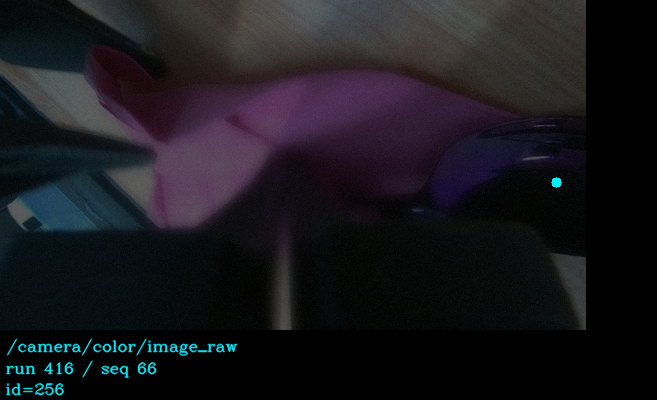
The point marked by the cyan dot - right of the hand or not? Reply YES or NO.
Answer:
YES.
